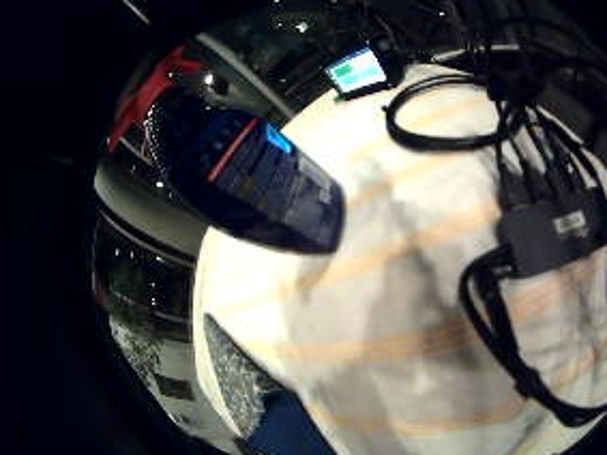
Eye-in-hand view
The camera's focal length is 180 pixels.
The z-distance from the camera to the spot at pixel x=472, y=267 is 59 mm.
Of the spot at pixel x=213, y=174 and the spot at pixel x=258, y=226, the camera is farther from the spot at pixel x=258, y=226.
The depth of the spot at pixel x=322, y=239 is 142 mm.
